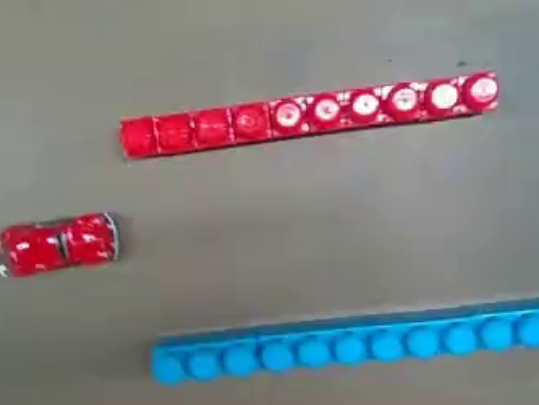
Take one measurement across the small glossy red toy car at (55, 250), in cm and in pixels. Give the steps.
Real size ≈ 4.1 cm
Endpoints: (51, 221), (58, 267)
Size in the image = √((58 − 51)² + (267 − 221)²) = 47 px
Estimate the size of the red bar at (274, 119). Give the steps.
Real size ≈ 30.4 cm
Endpoints: (120, 140), (497, 91)
Size in the image = √((497 − 120)² + (140 − 91)²) = 380 px
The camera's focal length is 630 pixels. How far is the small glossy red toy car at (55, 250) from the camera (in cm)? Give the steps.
Depth = focal length × real size / size in the image = 630 × 4.1 / 47 = 55.0 cm
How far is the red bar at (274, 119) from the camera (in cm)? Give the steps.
Depth = focal length × real size / size in the image = 630 × 30.4 / 380 = 50.4 cm
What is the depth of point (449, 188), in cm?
56.0
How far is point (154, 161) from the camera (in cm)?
56.3
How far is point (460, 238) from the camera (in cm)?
56.8
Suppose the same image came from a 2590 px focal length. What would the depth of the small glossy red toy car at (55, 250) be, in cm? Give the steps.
Depth = focal length × real size / size in the image = 2590 × 4.1 / 47 = 225.9 cm
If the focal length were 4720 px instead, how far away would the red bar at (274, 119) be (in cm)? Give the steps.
Depth = focal length × real size / size in the image = 4720 × 30.4 / 380 = 377.6 cm
